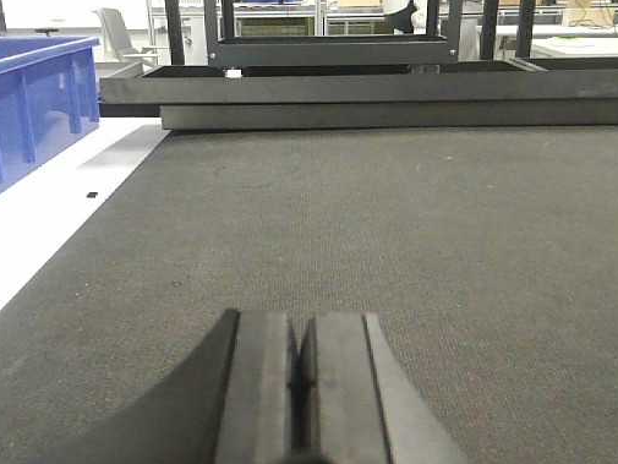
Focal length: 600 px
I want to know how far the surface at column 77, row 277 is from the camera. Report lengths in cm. Looks like 48.6 centimetres.
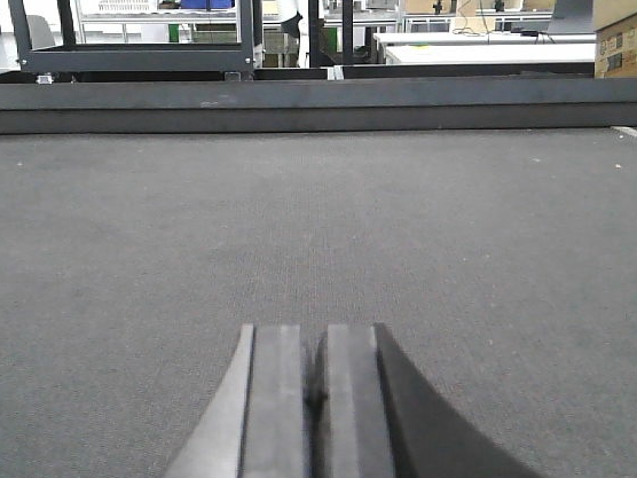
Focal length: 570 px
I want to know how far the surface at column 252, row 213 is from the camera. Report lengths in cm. Looks like 60.7 centimetres.
